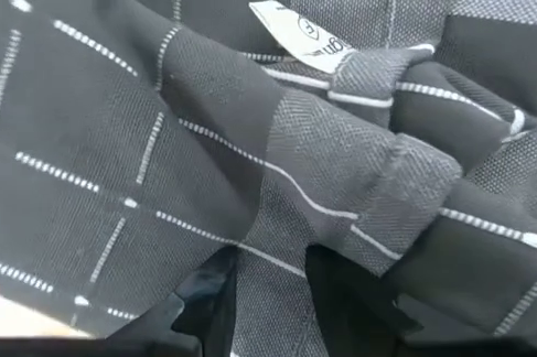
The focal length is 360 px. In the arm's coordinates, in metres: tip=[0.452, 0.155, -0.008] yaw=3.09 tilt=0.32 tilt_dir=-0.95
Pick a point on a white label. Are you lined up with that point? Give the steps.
White label: pixel (307, 40)
Going straight down, the gripper lands at: (278, 259)
Offset right in the picture ≈ 0.008 m
Offset up in the picture ≈ 0.064 m
Picture right, in the arm's axes = (cos(yaw), sin(yaw)) = (cos(3.09), sin(3.09)) = (-0.999, 0.052)
Picture up, in the arm's axes = (-sin(yaw), cos(yaw)) = (-0.052, -0.999)
Move = offset right × picture right + offset up × picture up = 0.008 × (-0.999, 0.052) + 0.064 × (-0.052, -0.999) = (-0.011, -0.064) m
New position = tip + move = (0.452, 0.155) + (-0.011, -0.064) = (0.441, 0.091) m
Distance to move = √((-0.011)² + (-0.064)²) = 0.065 m
Lined up (within 0.02 m)? 0.065 ≥ 0.02, so no
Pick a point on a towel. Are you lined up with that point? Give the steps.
Towel: pixel (268, 248)
Going straight down, the gripper lands at: (278, 259)
Offset right in the picture ≈ -0.003 m
Offset up in the picture ≈ 0.004 m
Picture right, in the arm's axes = (cos(yaw), sin(yaw)) = (cos(3.09), sin(3.09)) = (-0.999, 0.052)
Picture up, in the arm's axes = (-sin(yaw), cos(yaw)) = (-0.052, -0.999)
Move = offset right × picture right + offset up × picture up = -0.003 × (-0.999, 0.052) + 0.004 × (-0.052, -0.999) = (0.003, -0.004) m
New position = tip + move = (0.452, 0.155) + (0.003, -0.004) = (0.455, 0.151) m
Distance to move = √(0.003² + (-0.004)²) = 0.005 m
Lined up (within 0.02 m)? 0.005 < 0.02, so yes
